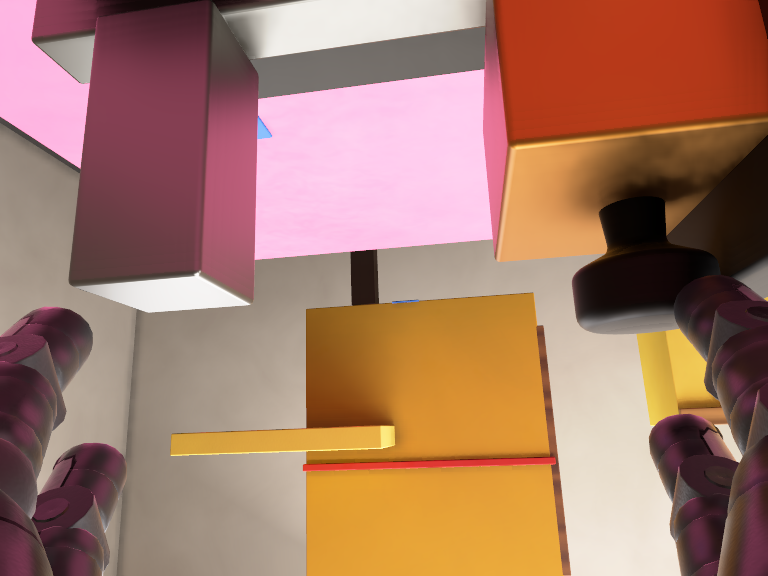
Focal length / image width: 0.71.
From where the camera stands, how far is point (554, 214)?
0.156 metres

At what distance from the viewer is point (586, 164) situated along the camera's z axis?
0.415ft

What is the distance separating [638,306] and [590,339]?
80.48 inches

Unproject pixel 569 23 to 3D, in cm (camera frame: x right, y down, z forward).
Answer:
(4.1, -5.8, 12.2)

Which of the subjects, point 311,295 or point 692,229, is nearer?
point 692,229

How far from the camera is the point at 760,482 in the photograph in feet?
0.204

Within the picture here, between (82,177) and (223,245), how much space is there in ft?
0.148

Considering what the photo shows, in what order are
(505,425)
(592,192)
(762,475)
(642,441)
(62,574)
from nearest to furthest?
(762,475), (62,574), (592,192), (505,425), (642,441)

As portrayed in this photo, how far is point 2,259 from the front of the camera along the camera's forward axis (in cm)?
170.0

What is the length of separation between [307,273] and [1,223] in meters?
1.051

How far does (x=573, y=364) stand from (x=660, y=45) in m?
2.045

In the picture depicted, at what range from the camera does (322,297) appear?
224.9 cm

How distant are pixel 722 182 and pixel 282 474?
2.152 metres

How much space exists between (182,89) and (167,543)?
7.661ft

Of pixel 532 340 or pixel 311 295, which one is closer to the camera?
pixel 532 340

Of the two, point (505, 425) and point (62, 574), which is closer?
point (62, 574)

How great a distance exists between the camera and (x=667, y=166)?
0.423 feet

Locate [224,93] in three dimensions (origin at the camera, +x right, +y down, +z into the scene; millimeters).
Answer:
(-50, -61, 174)

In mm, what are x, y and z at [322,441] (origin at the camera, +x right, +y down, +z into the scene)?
(-93, 233, 837)

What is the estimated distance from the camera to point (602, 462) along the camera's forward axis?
76.21 inches

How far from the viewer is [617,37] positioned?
11.9 centimetres

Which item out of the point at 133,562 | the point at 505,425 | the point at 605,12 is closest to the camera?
the point at 605,12

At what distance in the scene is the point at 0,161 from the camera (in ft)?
5.645
